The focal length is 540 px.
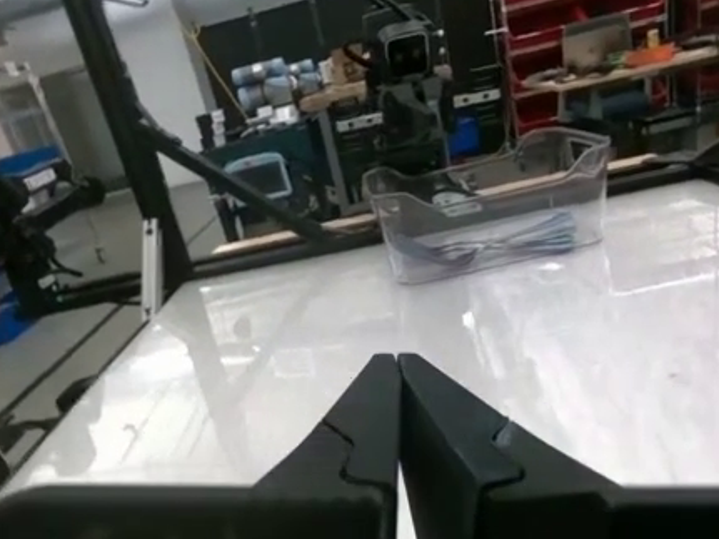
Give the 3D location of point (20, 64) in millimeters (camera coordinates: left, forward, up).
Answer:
(2717, 4216, 1644)

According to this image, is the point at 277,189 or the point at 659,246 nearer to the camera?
the point at 659,246

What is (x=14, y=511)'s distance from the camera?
33 mm

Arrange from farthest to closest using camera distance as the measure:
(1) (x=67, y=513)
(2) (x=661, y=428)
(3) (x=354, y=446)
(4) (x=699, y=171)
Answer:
(4) (x=699, y=171) > (2) (x=661, y=428) > (3) (x=354, y=446) > (1) (x=67, y=513)

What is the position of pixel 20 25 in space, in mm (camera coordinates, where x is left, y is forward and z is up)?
(2790, 4332, 2004)

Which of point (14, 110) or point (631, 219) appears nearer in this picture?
point (631, 219)

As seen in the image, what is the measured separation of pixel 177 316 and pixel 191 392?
215 mm

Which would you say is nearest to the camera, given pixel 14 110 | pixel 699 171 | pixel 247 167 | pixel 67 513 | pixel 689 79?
pixel 67 513

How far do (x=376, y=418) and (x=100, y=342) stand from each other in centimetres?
334.0

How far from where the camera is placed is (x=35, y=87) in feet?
14.397

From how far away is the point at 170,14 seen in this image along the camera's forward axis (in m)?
5.020

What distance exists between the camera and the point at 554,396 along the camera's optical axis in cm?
36.4

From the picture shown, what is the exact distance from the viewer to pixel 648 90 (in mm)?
2941

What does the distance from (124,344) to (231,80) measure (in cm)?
239.4

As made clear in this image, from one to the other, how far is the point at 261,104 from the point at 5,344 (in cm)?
227.7

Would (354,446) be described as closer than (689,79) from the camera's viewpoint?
Yes

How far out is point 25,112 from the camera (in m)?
4.189

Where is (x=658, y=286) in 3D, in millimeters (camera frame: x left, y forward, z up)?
(-257, 471, -15)

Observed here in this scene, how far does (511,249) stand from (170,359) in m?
0.381

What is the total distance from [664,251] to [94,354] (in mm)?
2972

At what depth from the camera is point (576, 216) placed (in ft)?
1.910

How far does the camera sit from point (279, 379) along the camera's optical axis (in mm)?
464

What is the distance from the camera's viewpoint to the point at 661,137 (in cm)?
279.6
